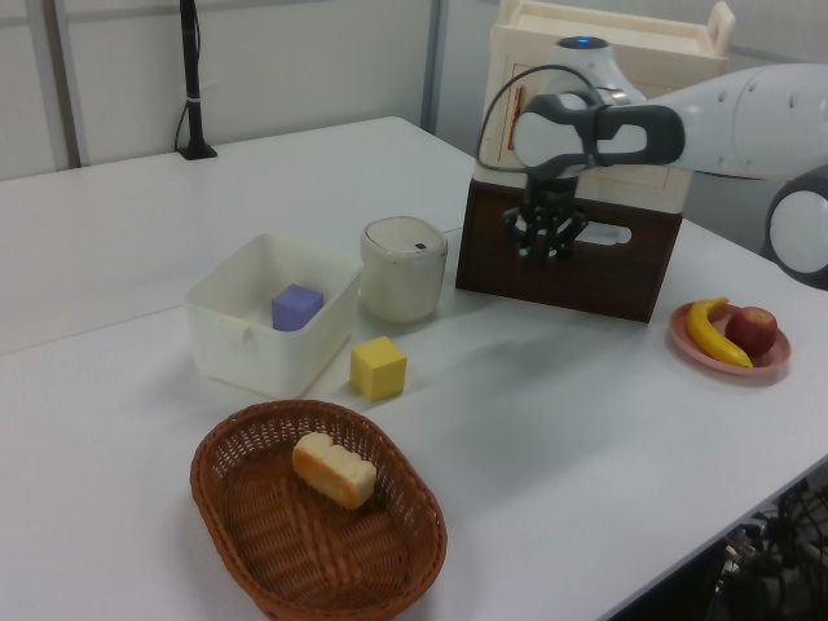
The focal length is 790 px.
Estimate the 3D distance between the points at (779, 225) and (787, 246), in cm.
2.0
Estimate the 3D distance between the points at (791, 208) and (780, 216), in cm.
1.4
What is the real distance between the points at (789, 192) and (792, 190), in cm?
0.3
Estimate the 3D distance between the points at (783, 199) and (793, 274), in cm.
6.5
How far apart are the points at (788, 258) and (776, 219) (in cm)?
3.5
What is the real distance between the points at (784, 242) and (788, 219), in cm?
2.0
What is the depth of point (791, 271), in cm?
67.4
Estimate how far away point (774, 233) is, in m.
0.680
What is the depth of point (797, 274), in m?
0.668
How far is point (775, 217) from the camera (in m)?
0.679
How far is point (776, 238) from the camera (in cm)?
67.4
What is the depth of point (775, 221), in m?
0.676
